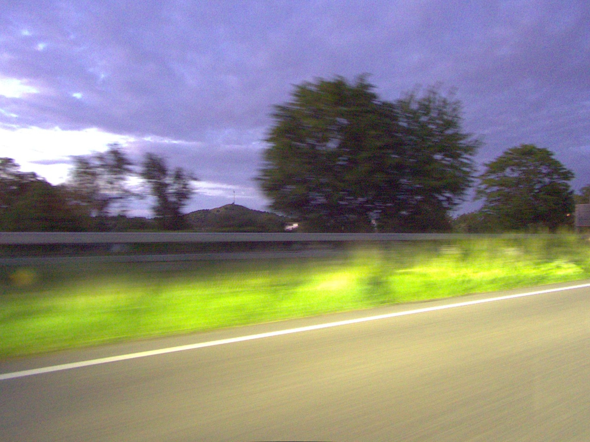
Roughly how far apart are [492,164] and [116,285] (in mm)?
42163

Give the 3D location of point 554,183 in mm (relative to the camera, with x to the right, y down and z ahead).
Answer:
(26502, -3636, 37126)

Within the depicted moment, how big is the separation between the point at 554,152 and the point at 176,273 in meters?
42.4

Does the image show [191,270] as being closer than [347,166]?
Yes

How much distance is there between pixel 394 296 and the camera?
670cm

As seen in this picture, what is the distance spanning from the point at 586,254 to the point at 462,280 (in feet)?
25.2

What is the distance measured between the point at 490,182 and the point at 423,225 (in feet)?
46.9

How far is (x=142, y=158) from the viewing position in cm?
3514

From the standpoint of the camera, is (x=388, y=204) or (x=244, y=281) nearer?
(x=244, y=281)

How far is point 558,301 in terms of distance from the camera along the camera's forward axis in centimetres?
722

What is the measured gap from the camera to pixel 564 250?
12.5 meters

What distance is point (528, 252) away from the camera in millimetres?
10200

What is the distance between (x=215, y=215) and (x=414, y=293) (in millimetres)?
30155

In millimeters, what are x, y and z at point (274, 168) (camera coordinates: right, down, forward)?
(-1479, -3596, 25748)

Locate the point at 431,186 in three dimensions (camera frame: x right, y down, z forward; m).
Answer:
(9.13, -2.23, 24.34)

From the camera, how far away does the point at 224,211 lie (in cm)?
3423

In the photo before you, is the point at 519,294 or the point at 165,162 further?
the point at 165,162

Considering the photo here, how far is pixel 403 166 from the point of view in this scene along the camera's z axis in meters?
24.7

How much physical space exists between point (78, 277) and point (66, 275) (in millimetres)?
167

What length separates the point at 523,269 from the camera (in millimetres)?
9399

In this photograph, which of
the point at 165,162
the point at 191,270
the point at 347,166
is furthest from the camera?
the point at 165,162

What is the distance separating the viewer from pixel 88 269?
6.18 m

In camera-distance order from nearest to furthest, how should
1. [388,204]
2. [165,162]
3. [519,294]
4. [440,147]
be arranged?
[519,294] < [440,147] < [388,204] < [165,162]
